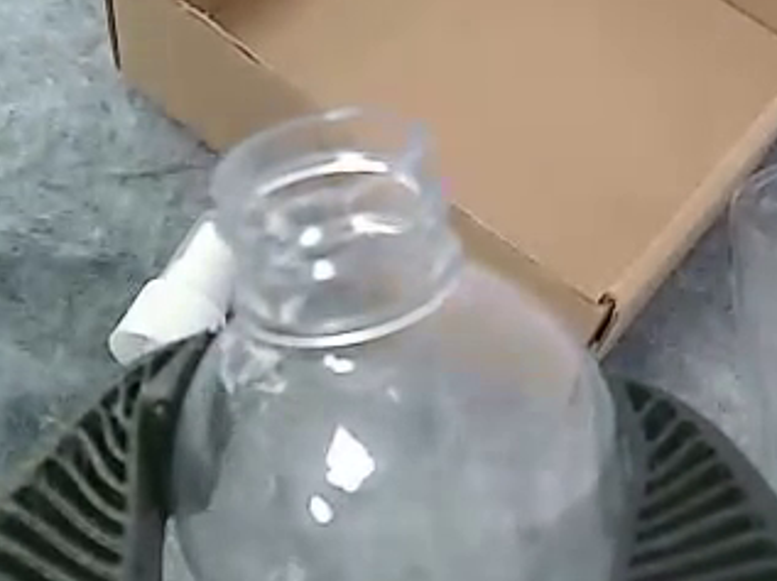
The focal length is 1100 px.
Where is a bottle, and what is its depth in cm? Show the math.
Pixel: (398, 471)
Opposite edges: (175, 447), (616, 447)
Apparent size = 616 - 175 = 441 px
Physical size: about 4.5 cm
Distance = focal length * physical size / apparent size = 1100 * 4.5 / 441 = 11.2 cm
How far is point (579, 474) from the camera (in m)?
0.107
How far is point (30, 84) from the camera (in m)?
0.323
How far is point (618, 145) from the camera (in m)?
0.340
